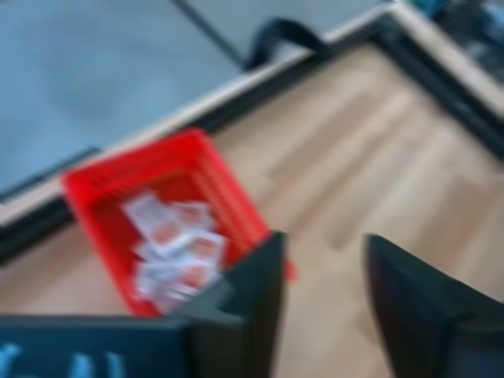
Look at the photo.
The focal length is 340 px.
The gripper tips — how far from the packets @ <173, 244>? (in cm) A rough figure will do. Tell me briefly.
Distance from the fingertips to the packets @ <173, 244>: 21 centimetres.
